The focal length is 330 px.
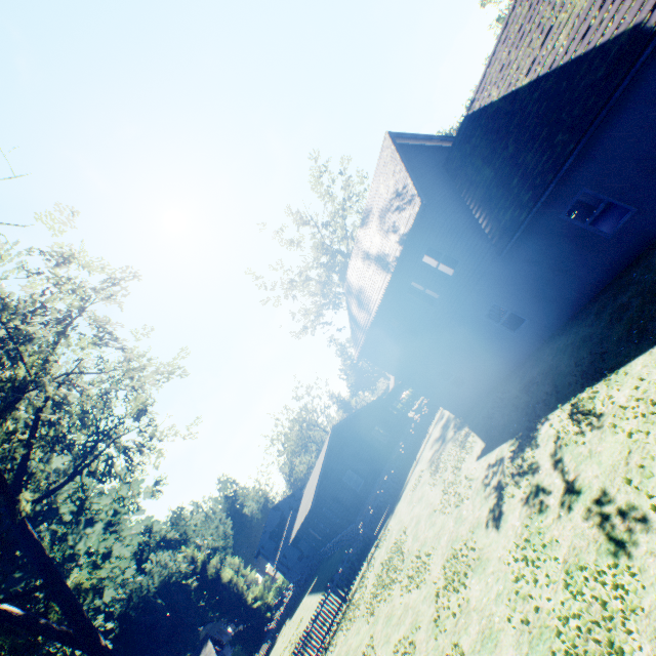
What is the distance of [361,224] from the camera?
21.2 meters

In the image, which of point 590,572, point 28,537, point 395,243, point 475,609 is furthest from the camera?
point 395,243

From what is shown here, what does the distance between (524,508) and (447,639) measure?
3496mm

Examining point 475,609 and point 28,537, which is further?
point 28,537

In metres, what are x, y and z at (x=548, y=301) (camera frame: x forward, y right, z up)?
(12.52, 8.43, 1.00)

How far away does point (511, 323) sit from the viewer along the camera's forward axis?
14.1 m

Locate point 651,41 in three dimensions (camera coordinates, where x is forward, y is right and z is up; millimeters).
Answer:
(7645, 7537, 6677)

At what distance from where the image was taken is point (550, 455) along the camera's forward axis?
322 inches

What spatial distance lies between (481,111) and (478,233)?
17.6 feet

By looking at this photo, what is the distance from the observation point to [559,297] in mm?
12227

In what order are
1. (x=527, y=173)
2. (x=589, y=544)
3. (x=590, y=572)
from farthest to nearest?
(x=527, y=173) > (x=589, y=544) > (x=590, y=572)

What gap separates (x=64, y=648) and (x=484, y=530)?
13275 millimetres

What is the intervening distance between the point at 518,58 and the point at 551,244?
6.78m

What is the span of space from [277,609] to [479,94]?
75342 millimetres

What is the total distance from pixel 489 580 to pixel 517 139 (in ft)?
44.0

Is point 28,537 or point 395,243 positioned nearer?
point 28,537

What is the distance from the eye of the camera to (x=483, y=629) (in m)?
6.71

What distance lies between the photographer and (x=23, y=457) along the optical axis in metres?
10.3

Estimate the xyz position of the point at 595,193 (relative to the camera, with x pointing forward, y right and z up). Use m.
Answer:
(9.91, 8.06, 4.07)

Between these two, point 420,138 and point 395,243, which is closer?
point 395,243

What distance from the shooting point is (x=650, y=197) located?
9.29 meters

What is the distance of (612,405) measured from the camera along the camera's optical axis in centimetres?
713

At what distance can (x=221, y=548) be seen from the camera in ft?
177
